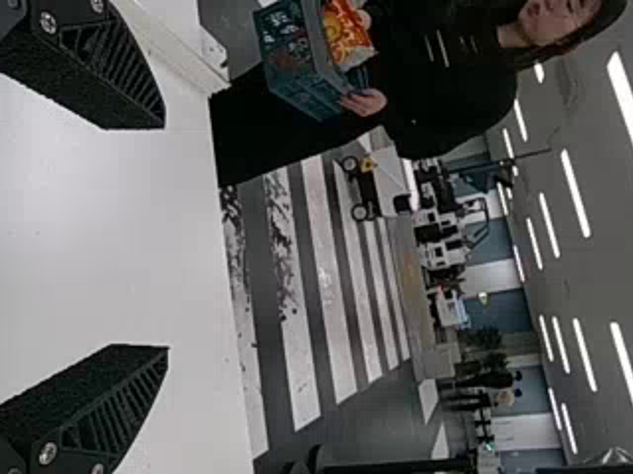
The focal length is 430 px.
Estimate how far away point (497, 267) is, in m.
11.34
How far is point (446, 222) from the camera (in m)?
9.84
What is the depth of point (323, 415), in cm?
283.4
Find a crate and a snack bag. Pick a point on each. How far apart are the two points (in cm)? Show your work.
Crate: at (305, 79), depth ≈ 102.4 cm
Snack bag: at (349, 42), depth ≈ 103.5 cm
Difference in the image plane ≈ 14.2 cm
Depth difference = 103.5 - 102.4 = 1.1 cm
Straight-line distance = √(difference in the image plane² + depth difference²) = √(14.2² + 1.1²) = 14.2 cm
